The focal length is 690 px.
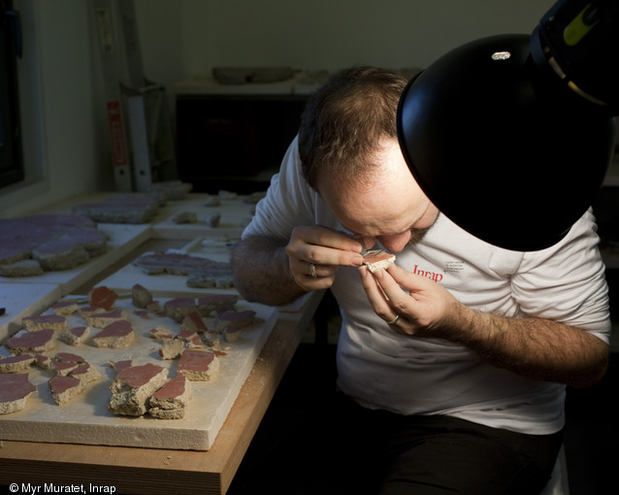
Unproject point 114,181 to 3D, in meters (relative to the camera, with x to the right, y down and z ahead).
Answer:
(-0.98, -0.33, 3.46)

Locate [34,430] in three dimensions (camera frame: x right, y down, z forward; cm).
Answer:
(-50, 33, 124)

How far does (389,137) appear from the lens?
1.22 metres

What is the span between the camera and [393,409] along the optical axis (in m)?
1.69

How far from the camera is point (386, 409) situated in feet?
5.58

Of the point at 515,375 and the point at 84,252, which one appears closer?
the point at 515,375

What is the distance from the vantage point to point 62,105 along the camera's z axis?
9.87 ft

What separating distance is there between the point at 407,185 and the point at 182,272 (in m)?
1.04

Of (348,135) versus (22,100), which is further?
(22,100)

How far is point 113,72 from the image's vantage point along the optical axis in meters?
3.22

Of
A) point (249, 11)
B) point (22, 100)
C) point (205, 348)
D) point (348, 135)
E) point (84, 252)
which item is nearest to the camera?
point (348, 135)

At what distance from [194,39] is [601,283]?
10.5 ft

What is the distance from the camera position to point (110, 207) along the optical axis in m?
2.67

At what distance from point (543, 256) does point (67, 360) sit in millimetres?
1034

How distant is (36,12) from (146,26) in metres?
1.10

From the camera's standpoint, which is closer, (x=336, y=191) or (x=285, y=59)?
(x=336, y=191)

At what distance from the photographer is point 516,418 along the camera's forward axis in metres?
1.58

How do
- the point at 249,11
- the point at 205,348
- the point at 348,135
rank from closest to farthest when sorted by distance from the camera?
the point at 348,135, the point at 205,348, the point at 249,11

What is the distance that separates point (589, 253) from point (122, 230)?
164 centimetres

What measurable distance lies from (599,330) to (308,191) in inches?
28.7

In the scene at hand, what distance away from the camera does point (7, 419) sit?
1.24 meters

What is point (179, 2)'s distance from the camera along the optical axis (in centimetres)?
402

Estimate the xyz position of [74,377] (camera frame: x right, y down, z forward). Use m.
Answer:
(-0.47, 0.26, 1.37)
